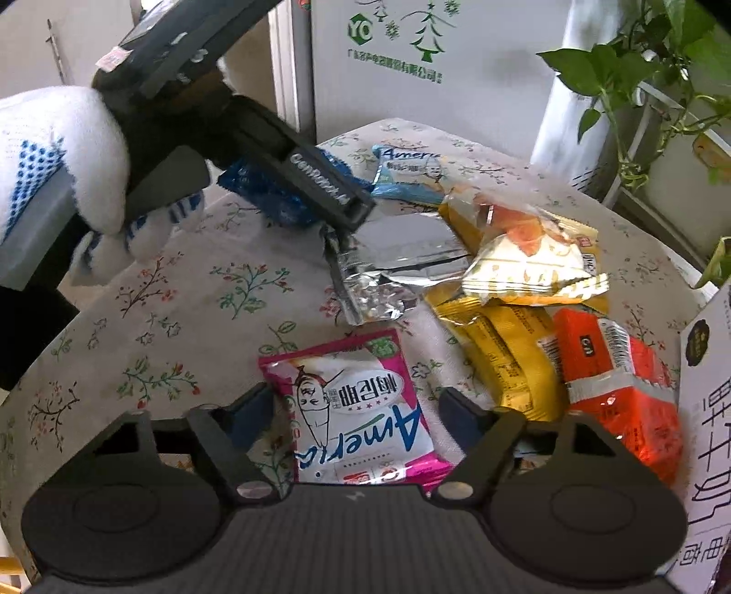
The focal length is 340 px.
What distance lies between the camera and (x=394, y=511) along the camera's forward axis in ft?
0.168

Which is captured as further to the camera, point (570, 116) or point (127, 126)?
point (570, 116)

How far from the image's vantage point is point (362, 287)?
16.5cm

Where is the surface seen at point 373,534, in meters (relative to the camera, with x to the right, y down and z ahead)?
(0.003, 0.035, 0.045)

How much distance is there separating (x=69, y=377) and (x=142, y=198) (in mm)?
133

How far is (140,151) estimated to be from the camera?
0.360 feet

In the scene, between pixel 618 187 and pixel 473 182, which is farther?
pixel 618 187

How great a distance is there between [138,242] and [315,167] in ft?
0.281

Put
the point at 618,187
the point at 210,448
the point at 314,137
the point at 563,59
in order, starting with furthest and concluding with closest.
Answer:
1. the point at 314,137
2. the point at 618,187
3. the point at 563,59
4. the point at 210,448

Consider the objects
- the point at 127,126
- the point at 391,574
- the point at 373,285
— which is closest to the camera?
the point at 391,574

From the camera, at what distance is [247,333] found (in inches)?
7.15

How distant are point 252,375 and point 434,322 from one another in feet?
0.333

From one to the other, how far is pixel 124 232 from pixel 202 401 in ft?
0.300

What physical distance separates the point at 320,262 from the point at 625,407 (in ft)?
0.617

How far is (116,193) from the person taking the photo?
0.106m

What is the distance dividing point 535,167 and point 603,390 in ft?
0.991

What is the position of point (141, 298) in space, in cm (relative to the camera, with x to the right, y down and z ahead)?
(-14.3, -0.9, 19.5)

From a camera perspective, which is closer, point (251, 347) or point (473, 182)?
point (251, 347)

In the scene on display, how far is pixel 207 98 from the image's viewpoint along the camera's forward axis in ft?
0.343

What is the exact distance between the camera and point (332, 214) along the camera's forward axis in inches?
5.78

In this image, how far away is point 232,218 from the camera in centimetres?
24.1

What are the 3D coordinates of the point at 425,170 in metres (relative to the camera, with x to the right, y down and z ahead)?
(0.057, -0.115, 0.257)

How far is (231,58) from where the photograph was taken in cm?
76.9
